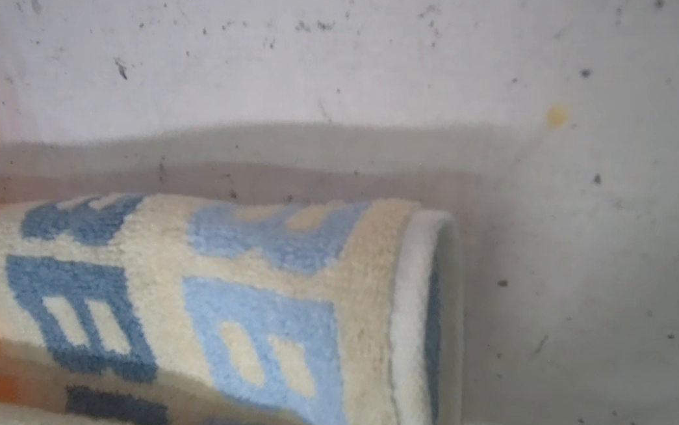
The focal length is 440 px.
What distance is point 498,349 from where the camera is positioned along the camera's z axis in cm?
10.1

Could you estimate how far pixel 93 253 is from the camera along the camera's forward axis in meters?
0.119

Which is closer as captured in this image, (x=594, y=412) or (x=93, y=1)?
(x=594, y=412)

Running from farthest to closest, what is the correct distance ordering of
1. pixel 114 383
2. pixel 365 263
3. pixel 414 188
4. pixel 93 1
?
pixel 93 1 > pixel 114 383 > pixel 414 188 > pixel 365 263

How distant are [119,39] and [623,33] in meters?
0.137

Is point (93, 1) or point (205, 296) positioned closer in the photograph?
point (205, 296)

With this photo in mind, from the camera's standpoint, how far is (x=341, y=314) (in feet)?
0.292

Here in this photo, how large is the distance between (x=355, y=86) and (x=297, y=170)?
0.026 m

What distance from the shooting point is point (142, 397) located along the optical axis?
4.98 inches

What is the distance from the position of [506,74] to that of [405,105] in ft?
0.079

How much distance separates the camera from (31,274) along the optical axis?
0.429ft

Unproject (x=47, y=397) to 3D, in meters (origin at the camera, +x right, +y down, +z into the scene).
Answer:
(-0.091, 0.056, 0.144)

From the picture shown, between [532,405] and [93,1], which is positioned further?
[93,1]

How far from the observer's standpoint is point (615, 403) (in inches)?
3.49

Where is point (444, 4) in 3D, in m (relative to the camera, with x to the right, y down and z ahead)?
(0.024, -0.042, 0.104)

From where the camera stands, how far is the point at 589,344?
0.299 ft

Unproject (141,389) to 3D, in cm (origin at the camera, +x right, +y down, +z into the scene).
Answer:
(-5.5, 4.8, 12.6)

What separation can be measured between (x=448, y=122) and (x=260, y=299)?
0.189 ft

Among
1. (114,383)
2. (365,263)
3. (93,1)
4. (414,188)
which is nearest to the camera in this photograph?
(365,263)

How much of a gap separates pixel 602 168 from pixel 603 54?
21 millimetres

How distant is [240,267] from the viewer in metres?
0.100

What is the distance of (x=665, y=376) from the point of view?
84mm
